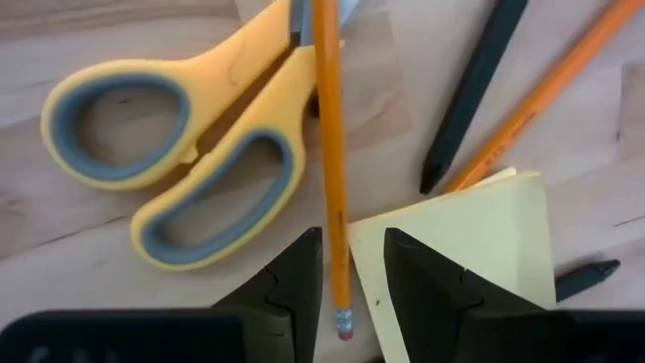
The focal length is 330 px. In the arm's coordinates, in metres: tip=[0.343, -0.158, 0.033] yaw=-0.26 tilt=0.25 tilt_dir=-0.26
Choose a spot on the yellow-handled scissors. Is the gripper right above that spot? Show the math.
Yellow-handled scissors: at (172, 151)
Going straight down, the gripper lands at: (341, 218)
Error right in the image ~ -0.056 m
Error up in the image ~ 0.029 m
Image right, in the arm's axes = (cos(yaw), sin(yaw)) = (cos(-0.26), sin(-0.26)) = (0.966, -0.257)
Image up, in the arm's axes = (-sin(yaw), cos(yaw)) = (0.257, 0.966)
Move = error right * image right + error up * image up = -0.056 * (0.966, -0.257) + 0.029 * (0.257, 0.966) = (-0.047, 0.042) m
New position = tip + move = (0.343, -0.158) + (-0.047, 0.042) = (0.296, -0.116) m
Distance to move = sqrt((-0.047)**2 + 0.042**2) = 0.063 m
Lined up (within 0.02 m)? 0.063 >= 0.02, so no
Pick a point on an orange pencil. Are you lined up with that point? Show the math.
Orange pencil: at (331, 151)
Going straight down, the gripper lands at: (341, 218)
Error right in the image ~ -0.004 m
Error up in the image ~ 0.026 m
Image right, in the arm's axes = (cos(yaw), sin(yaw)) = (cos(-0.26), sin(-0.26)) = (0.966, -0.257)
Image up, in the arm's axes = (-sin(yaw), cos(yaw)) = (0.257, 0.966)
Move = error right * image right + error up * image up = -0.004 * (0.966, -0.257) + 0.026 * (0.257, 0.966) = (0.003, 0.026) m
New position = tip + move = (0.343, -0.158) + (0.003, 0.026) = (0.346, -0.132) m
Distance to move = sqrt(0.003**2 + 0.026**2) = 0.026 m
Lined up (within 0.02 m)? 0.026 >= 0.02, so no
